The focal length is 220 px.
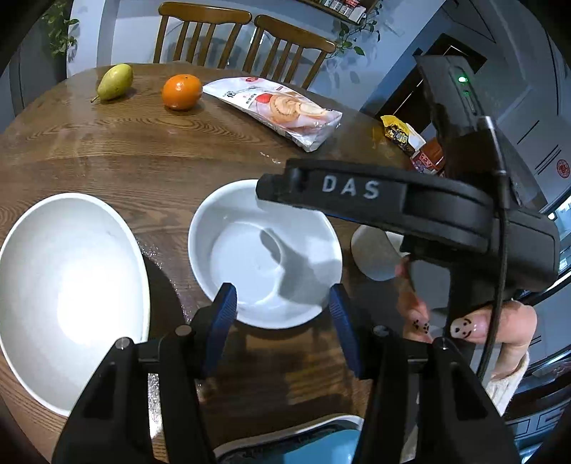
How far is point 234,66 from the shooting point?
3.096 ft

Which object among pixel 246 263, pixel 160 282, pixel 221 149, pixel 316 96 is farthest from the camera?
pixel 316 96

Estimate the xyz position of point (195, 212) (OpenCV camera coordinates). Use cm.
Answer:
(-8.7, -2.0, 19.4)

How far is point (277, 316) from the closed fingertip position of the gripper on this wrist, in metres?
0.03

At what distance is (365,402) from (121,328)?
23.0cm

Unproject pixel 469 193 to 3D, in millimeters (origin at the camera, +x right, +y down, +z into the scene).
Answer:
(54, -12, 47)

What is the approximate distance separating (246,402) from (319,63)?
127.3cm

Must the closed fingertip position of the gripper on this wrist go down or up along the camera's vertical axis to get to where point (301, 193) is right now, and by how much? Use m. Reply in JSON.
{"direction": "up", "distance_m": 0.050}

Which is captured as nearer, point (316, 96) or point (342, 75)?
point (316, 96)

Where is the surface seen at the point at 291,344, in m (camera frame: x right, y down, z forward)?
(0.004, 0.095, 0.169)

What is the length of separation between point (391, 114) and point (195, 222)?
12.301 ft

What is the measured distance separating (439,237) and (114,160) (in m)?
0.28

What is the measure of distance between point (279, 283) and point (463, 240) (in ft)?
0.50

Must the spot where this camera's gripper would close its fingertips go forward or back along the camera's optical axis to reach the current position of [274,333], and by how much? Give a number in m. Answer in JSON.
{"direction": "forward", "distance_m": 0.038}

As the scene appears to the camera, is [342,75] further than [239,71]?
Yes

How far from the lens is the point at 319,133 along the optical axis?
0.28 metres

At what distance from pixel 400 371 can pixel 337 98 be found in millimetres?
1601

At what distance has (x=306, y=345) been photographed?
174mm

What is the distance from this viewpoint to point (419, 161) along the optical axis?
42.7 cm

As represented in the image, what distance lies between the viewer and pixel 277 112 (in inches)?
10.78

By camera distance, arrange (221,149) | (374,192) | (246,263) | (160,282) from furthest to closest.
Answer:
(221,149), (246,263), (160,282), (374,192)

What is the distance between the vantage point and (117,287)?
124mm

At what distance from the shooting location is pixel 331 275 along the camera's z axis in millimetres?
167

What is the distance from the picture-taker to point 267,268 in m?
0.19

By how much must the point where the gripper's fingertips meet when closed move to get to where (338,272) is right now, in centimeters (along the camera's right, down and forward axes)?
(4.1, -0.5, 3.5)

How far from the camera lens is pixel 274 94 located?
28.8cm
